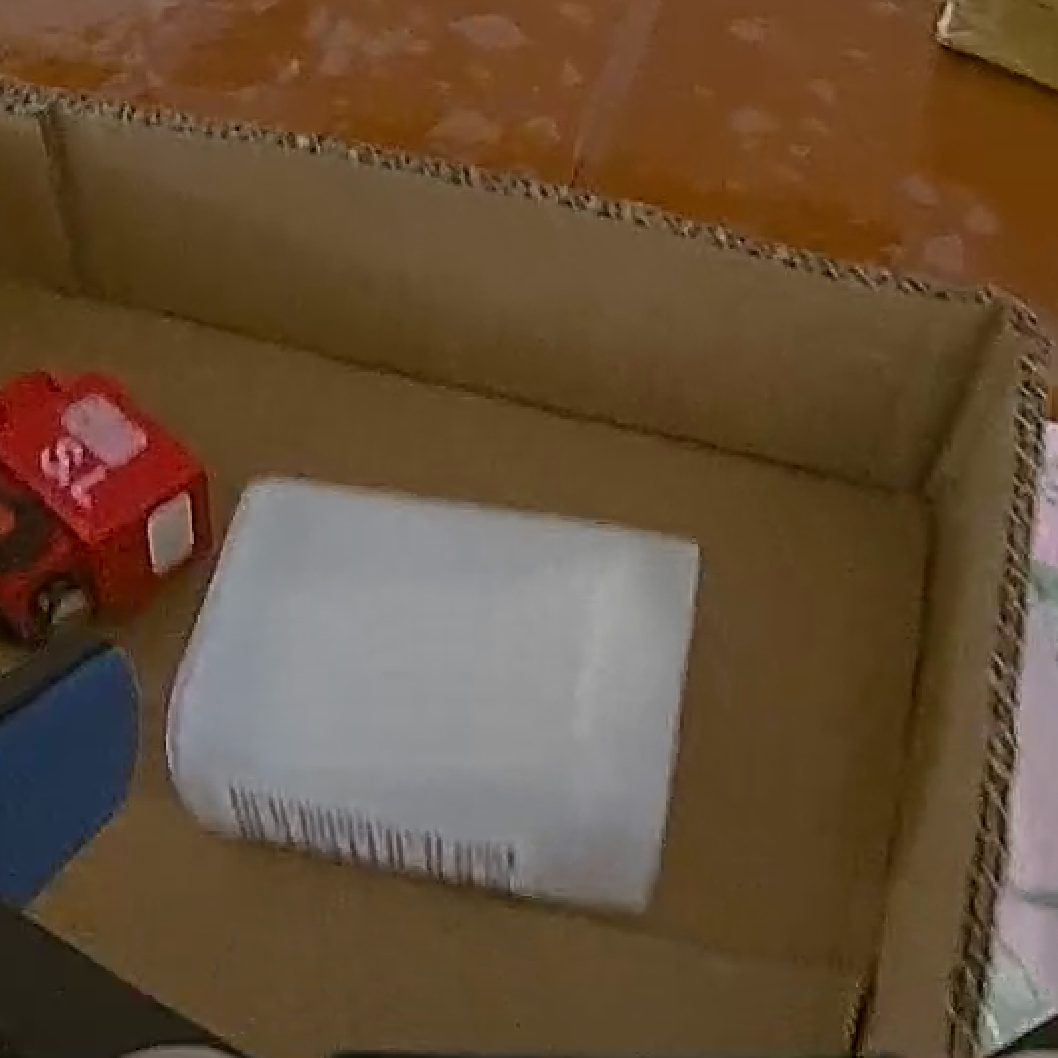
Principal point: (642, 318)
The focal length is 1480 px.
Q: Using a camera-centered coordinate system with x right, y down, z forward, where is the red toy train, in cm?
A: (-10.5, 3.3, 26.4)
